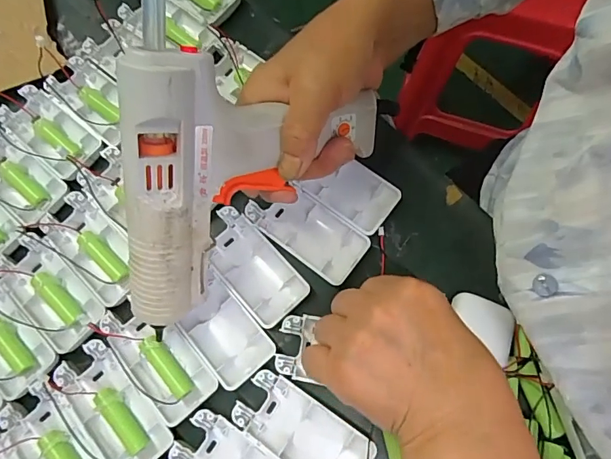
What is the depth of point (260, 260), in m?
0.34
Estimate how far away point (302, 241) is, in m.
0.34
